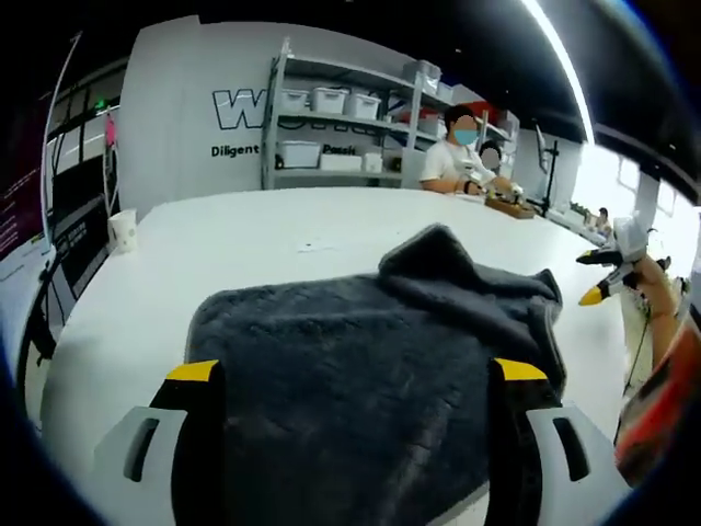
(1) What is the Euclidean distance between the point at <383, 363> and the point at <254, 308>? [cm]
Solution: Just about 15.7 centimeters.
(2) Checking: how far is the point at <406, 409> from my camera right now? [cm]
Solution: Maybe 16.3 centimeters.
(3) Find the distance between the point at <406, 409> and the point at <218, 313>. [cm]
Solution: About 22.1 centimeters apart.
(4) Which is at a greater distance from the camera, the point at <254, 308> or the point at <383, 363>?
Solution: I'd go with the point at <254, 308>.
